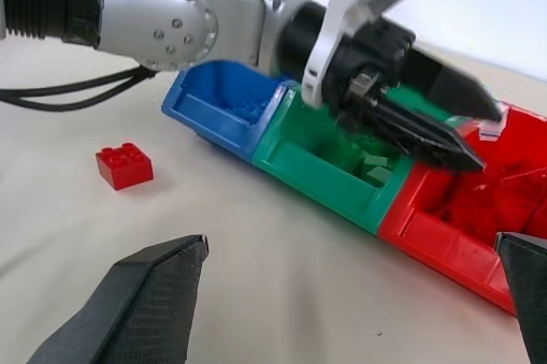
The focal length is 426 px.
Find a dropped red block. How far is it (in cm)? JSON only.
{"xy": [124, 166], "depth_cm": 32.4}
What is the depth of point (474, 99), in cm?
28.7
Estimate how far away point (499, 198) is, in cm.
29.8
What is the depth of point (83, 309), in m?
0.07
